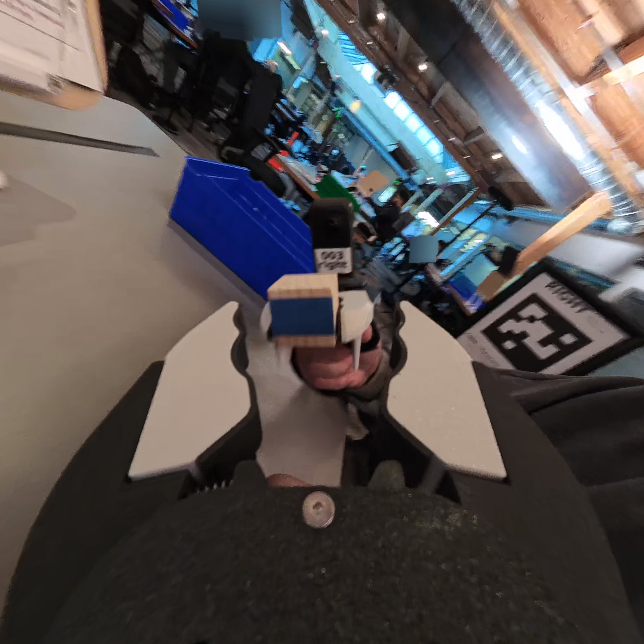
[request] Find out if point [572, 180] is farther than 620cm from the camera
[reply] nope
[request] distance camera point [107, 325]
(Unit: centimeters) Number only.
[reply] 26.3
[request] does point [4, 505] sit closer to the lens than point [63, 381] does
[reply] yep
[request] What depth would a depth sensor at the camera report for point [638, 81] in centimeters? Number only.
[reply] 255.1
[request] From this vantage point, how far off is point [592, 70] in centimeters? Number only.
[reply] 283.9
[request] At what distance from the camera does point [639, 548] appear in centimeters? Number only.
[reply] 21.3
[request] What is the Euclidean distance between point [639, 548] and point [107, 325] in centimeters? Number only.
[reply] 49.4
